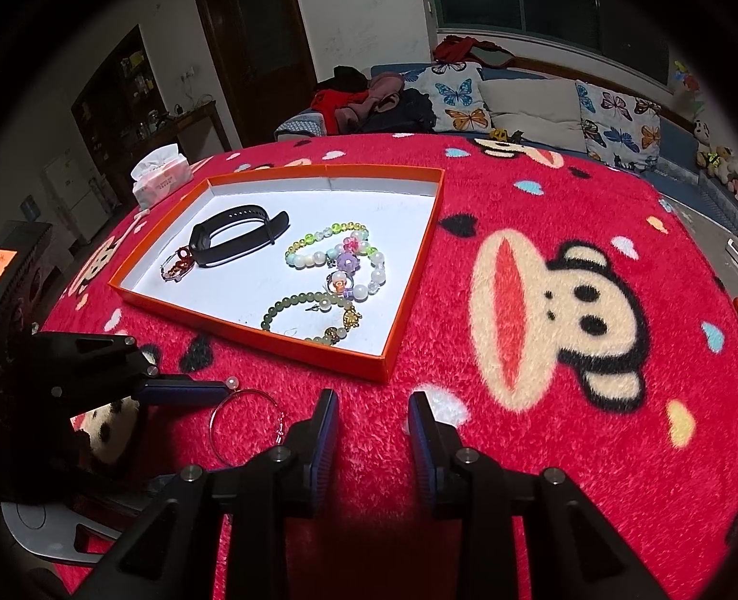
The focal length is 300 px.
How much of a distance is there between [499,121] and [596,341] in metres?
1.60

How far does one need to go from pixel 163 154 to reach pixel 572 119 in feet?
5.97

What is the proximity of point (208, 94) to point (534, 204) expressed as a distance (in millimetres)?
2844

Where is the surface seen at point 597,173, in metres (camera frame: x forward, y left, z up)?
(0.278, -0.301, 0.175)

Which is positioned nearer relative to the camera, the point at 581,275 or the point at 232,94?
the point at 581,275

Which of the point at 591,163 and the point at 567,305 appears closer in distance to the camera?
the point at 567,305

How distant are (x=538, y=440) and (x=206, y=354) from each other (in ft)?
0.70

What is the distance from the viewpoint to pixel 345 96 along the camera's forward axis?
1228mm

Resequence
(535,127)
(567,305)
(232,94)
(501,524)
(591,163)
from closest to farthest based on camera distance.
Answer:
(501,524) → (567,305) → (591,163) → (535,127) → (232,94)

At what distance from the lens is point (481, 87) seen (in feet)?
4.02

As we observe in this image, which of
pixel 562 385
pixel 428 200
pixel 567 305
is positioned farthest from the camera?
pixel 428 200

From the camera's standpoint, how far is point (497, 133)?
114.2 cm

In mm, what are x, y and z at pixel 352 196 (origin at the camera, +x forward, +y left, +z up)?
(278, 16, 102)

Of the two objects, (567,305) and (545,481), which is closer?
(545,481)

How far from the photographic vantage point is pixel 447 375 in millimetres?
152

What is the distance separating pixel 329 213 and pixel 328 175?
4.9cm

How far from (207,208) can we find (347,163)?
0.619 ft

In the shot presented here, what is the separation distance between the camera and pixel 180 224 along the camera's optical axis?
0.999ft

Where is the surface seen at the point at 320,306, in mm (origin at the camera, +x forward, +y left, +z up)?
(190, 31, -4)

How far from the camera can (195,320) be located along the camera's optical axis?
178 mm

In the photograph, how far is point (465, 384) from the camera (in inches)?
5.74

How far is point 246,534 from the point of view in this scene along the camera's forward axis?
0.04m

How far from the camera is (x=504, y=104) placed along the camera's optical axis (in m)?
1.23
